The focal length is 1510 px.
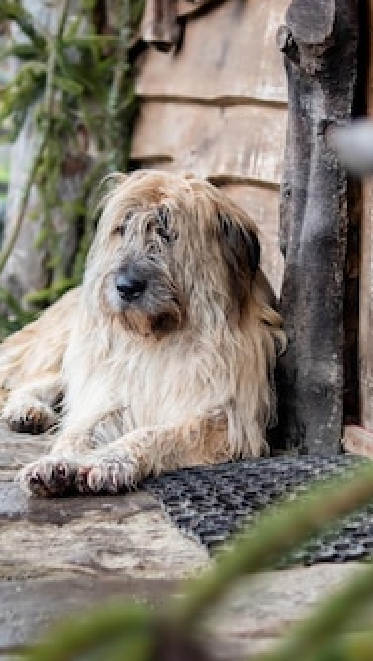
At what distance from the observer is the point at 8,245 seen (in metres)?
6.94

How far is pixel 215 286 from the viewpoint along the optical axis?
178 inches

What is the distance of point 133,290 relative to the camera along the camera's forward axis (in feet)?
14.6

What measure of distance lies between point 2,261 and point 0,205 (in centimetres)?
309

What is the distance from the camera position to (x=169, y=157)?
656 centimetres

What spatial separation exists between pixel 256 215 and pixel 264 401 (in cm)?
104

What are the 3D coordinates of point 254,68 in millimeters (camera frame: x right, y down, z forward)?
(240, -918, 5298)

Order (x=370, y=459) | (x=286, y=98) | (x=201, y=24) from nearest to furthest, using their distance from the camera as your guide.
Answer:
(x=370, y=459) < (x=286, y=98) < (x=201, y=24)

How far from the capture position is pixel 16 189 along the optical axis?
778 cm

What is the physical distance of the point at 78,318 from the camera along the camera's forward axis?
4.88m

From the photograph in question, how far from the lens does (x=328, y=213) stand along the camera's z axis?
4.34 m

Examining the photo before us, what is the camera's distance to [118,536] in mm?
3497

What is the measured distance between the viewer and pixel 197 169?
6060 mm

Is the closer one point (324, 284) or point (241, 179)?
point (324, 284)

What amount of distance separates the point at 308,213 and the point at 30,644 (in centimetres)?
216

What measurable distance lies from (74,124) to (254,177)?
2.12 meters

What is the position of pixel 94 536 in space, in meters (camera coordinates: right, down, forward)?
(-0.21, 0.48, 3.50)

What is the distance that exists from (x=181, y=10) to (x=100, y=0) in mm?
866

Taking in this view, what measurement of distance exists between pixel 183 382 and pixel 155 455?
33 centimetres

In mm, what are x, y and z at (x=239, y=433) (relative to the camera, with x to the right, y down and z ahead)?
(154, 303, 4458)

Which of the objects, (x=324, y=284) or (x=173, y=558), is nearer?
(x=173, y=558)

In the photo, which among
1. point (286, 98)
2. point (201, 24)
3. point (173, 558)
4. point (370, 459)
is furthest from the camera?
point (201, 24)
